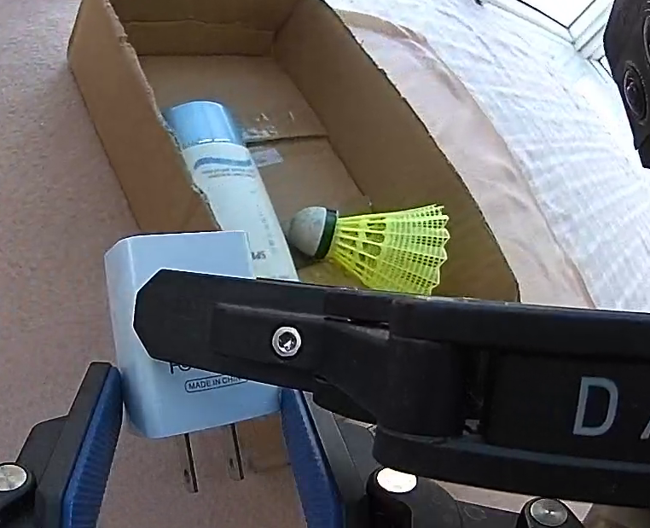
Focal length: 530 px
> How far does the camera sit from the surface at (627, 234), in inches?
Approximately 28.2in.
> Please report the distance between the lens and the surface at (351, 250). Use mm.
Approximately 274mm.
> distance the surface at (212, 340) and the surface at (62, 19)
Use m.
Approximately 0.289m.
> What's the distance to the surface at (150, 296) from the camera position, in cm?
Approximately 10.2cm.
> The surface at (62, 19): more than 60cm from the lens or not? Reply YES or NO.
NO.
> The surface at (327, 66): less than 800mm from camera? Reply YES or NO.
YES.
